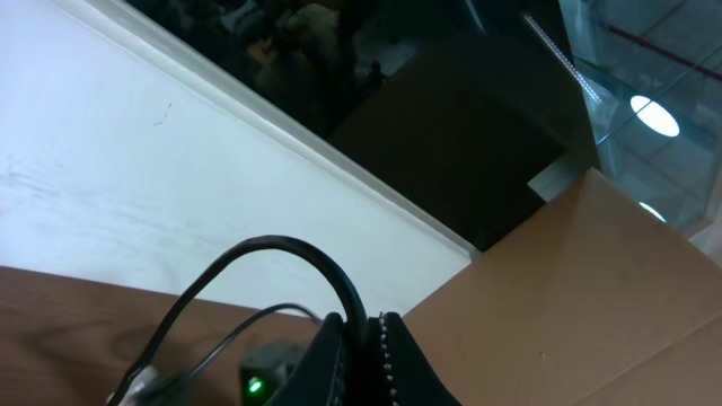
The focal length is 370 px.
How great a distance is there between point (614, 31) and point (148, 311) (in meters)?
3.660

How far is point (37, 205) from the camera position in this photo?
44.4 centimetres

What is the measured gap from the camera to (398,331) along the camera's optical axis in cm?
8.1

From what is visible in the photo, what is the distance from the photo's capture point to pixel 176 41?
16.54 inches

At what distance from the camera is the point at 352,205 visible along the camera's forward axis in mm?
686

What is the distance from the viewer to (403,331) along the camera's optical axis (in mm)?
81

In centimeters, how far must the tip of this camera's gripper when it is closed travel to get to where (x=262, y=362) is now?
24.5

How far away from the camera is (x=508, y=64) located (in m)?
0.706

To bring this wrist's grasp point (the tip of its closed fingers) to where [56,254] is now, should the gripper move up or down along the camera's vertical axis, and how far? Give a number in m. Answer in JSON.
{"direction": "down", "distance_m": 0.037}

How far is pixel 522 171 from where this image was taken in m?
0.983

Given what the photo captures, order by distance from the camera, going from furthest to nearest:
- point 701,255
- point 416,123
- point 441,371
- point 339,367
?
point 441,371
point 701,255
point 416,123
point 339,367

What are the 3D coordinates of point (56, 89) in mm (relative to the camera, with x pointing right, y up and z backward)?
(-313, 116, -370)

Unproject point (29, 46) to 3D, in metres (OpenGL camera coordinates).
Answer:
(-0.311, 0.146, -0.339)

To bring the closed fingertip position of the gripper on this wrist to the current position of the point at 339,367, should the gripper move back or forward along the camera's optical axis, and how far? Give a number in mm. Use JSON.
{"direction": "back", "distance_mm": 24}

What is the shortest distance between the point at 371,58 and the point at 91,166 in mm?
414

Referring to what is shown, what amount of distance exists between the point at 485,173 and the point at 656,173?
9.873 feet

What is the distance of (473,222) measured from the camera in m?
1.058

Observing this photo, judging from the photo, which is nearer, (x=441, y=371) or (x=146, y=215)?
(x=146, y=215)

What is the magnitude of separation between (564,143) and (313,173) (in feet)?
2.426

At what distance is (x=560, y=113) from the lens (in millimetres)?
877

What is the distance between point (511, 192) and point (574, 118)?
244 mm

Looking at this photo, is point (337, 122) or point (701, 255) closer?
point (337, 122)

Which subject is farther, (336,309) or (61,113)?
(336,309)

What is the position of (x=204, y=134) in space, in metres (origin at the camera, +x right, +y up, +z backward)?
(-0.204, 0.088, -0.468)

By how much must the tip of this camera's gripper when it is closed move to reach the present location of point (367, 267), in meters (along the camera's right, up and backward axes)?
(0.009, -0.118, -0.770)

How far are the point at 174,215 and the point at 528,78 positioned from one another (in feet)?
2.331

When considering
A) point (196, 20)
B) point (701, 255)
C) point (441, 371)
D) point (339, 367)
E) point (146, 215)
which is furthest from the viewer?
point (441, 371)
